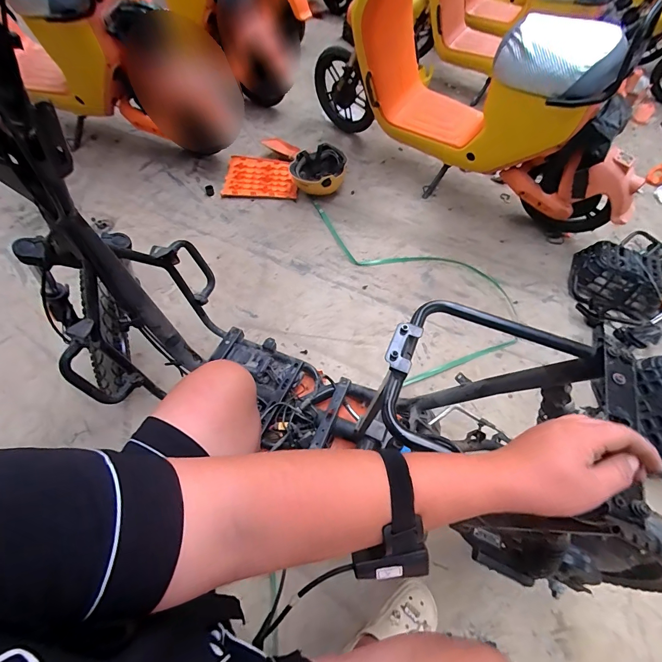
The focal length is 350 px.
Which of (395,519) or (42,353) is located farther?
(42,353)

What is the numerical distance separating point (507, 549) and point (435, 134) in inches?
60.37

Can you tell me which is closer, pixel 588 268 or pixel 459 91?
pixel 588 268

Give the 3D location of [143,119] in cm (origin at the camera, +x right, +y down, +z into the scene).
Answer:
(-72.7, -82.0, 135.9)

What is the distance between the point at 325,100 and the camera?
193.6 centimetres

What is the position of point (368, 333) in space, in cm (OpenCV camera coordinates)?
(12.9, 0.8, 119.5)

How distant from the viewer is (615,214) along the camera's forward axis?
52.63 inches

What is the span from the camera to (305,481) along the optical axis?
0.269 m

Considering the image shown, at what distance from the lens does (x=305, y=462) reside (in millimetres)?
283

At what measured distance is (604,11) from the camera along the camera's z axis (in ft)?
5.808

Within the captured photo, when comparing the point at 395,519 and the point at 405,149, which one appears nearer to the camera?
the point at 395,519

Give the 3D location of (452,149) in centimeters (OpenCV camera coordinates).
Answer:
(52.6, -78.8, 152.0)

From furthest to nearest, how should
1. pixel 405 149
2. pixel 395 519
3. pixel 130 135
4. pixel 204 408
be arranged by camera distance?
pixel 405 149
pixel 130 135
pixel 204 408
pixel 395 519

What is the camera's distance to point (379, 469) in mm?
298

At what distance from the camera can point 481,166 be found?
1509 millimetres

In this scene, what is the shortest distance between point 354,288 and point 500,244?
0.736m

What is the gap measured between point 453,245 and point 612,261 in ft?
1.916

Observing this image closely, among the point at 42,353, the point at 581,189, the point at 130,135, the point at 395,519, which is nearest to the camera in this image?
the point at 395,519

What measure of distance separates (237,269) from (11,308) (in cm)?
68.0

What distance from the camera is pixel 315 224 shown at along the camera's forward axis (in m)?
1.450

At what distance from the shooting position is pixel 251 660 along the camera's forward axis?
1.240 ft

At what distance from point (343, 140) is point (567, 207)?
1.101 m

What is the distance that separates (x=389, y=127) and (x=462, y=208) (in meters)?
0.518
